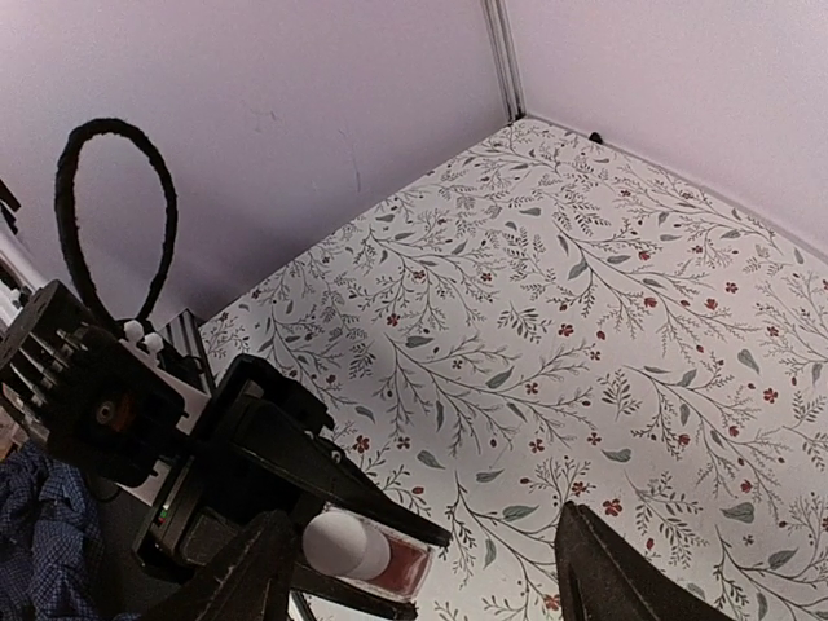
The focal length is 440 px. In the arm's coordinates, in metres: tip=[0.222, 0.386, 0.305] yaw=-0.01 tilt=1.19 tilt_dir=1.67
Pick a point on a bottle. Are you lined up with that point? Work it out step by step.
Bottle: pixel (403, 568)
Where the gripper would land if it went straight down: (522, 599)
Offset right in the picture: about -0.014 m
Offset up in the picture: about -0.004 m
Picture right, in the arm's axes = (cos(yaw), sin(yaw)) = (cos(-0.01), sin(-0.01)) = (1.000, -0.010)
Picture up, in the arm's axes = (-sin(yaw), cos(yaw)) = (0.010, 1.000)
Move = offset right * picture right + offset up * picture up = -0.014 * (1.000, -0.010) + (-0.004) * (0.010, 1.000) = (-0.014, -0.004) m
Target = tip + move = (0.222, 0.386) + (-0.014, -0.004) = (0.208, 0.382) m
Length of the move = sqrt((-0.014)^2 + (-0.004)^2) = 0.015 m
Lined up (within 0.02 m)? 0.015 < 0.02, so yes
